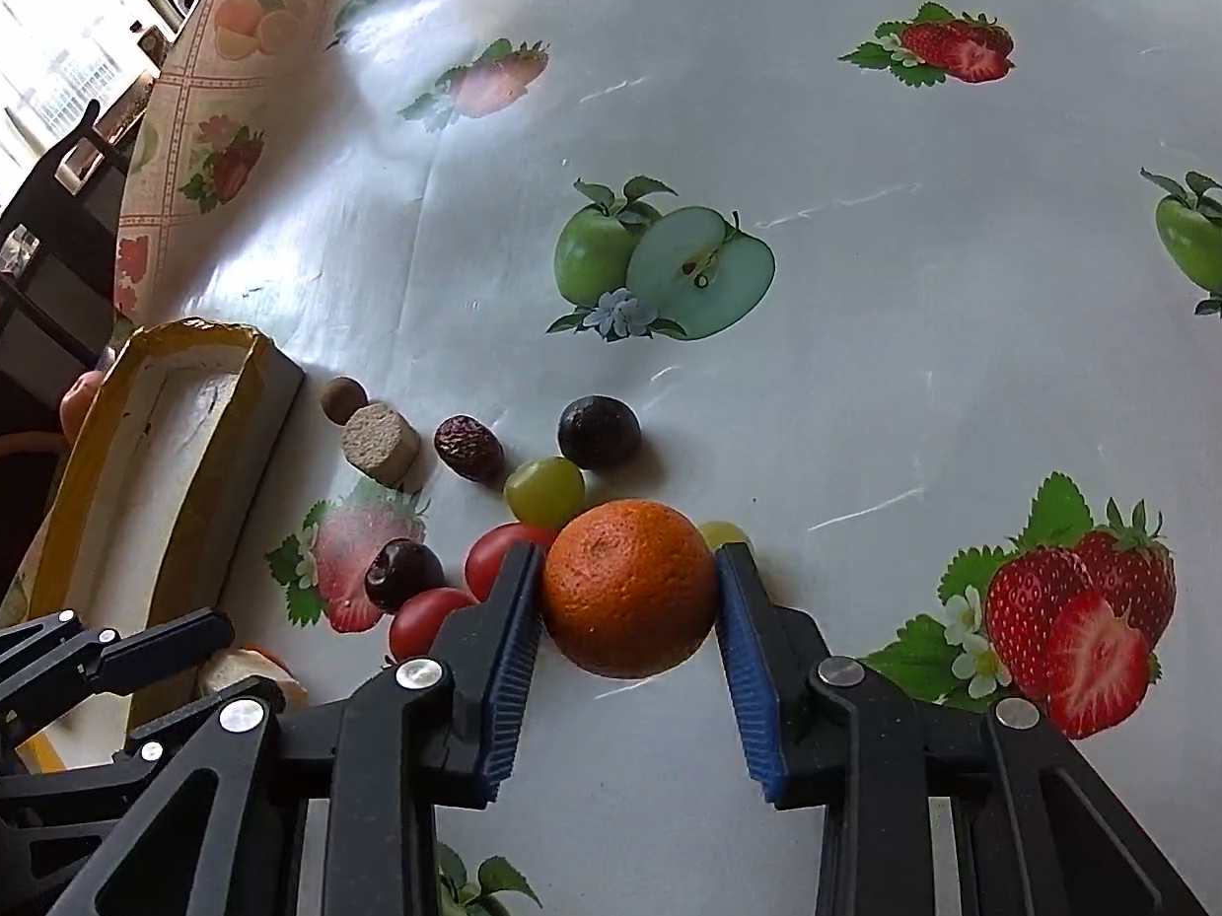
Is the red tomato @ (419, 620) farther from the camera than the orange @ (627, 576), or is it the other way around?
the red tomato
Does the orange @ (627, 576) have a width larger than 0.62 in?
yep
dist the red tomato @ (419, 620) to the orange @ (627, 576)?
10.1 cm
